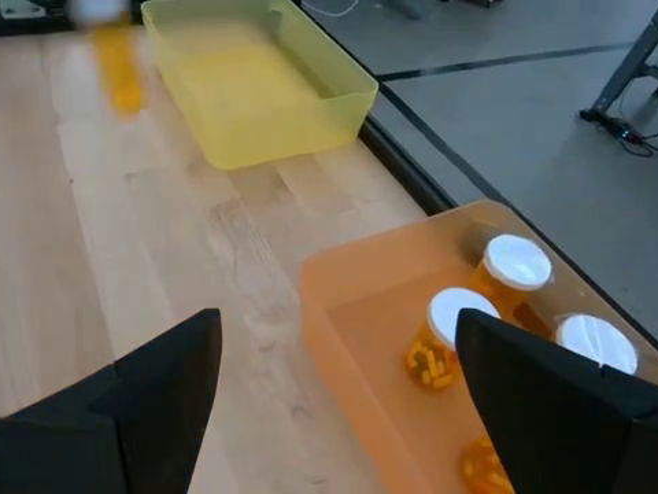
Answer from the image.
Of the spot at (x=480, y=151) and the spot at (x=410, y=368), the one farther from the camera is the spot at (x=480, y=151).
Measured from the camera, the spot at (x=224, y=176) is 0.4 m away.
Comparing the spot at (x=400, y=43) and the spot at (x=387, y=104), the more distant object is the spot at (x=400, y=43).
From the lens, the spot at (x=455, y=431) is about 0.3 m away.
